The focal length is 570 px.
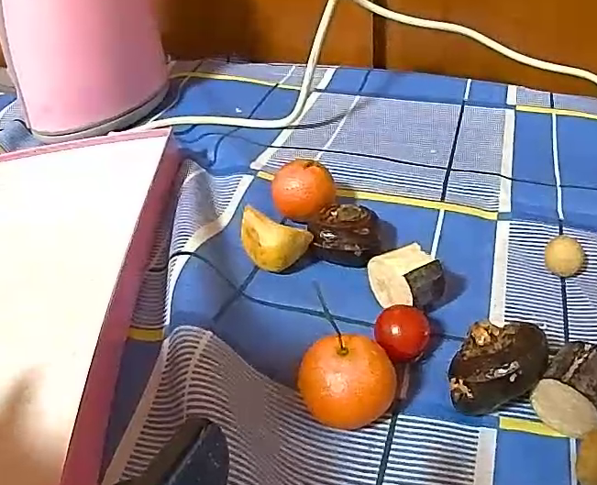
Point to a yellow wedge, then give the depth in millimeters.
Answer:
[271, 242], 302 millimeters

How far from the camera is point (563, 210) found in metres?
0.341

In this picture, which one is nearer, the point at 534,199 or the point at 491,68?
the point at 534,199

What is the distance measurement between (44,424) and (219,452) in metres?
0.177

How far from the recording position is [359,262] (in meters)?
0.312

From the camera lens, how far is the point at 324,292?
30.2 cm

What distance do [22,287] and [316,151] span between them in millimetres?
227

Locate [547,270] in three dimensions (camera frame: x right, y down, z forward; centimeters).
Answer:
(14.3, 1.6, 30.2)

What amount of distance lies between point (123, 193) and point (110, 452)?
0.681 ft

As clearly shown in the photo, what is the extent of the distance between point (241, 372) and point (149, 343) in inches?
2.48

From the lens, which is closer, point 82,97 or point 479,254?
point 479,254

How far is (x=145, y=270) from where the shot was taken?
1.050 feet

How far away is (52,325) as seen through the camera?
295 mm

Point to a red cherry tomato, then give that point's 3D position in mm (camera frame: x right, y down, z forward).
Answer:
(403, 331), at (47, 41, 252)

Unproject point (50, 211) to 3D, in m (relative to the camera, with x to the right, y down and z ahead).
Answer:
(-0.185, -0.023, 0.388)

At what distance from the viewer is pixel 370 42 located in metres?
0.543

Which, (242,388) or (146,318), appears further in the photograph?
(146,318)

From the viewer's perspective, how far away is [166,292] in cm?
30.7

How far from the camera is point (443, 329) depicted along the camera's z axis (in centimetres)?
27.5
